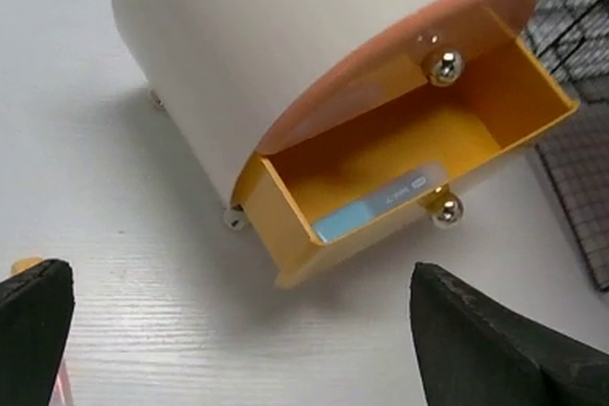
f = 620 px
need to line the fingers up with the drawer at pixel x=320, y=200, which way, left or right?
Right

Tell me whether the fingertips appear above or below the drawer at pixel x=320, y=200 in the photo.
Below

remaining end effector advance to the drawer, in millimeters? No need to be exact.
~187 mm

